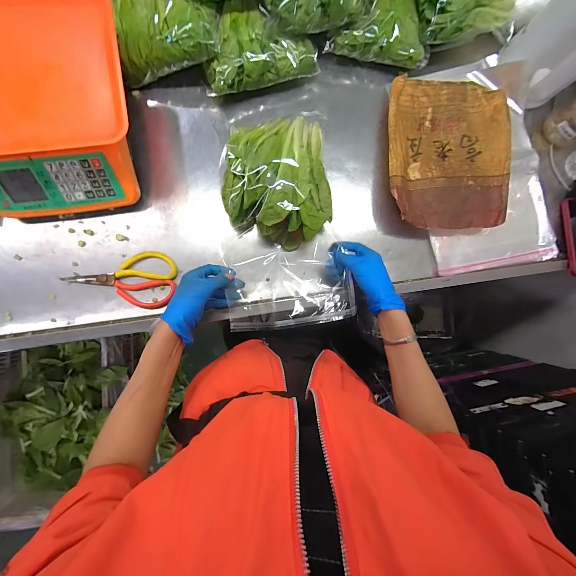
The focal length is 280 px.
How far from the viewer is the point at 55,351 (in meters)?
1.046

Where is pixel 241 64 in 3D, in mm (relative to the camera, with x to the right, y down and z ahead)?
(-79, -380, 471)

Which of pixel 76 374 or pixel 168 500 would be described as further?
pixel 76 374

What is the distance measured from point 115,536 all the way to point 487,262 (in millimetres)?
653

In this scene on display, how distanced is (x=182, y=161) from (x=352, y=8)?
0.389 m

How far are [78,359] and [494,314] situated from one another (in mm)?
1484

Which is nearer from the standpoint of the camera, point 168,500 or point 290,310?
point 168,500

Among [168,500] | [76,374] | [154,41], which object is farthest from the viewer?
[76,374]

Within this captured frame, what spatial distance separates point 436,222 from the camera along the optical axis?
0.513 meters

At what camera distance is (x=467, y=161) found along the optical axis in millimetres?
542

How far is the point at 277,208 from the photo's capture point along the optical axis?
445 mm

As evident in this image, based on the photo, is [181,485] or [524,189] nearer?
[181,485]

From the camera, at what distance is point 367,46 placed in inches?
20.31

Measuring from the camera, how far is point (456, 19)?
49.3 centimetres

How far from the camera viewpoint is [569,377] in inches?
26.33

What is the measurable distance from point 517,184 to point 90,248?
2.753 feet

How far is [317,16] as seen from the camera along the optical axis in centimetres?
46.6

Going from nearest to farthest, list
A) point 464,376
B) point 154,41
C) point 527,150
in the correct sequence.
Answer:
point 154,41 < point 527,150 < point 464,376

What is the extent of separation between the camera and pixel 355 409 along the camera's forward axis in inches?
10.78

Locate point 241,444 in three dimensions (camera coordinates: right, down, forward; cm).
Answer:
(-3.9, 13.1, 23.2)

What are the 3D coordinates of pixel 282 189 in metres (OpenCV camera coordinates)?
(-0.008, -0.156, 0.441)

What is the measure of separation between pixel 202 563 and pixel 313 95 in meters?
0.681

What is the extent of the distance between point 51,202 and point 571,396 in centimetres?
105.1
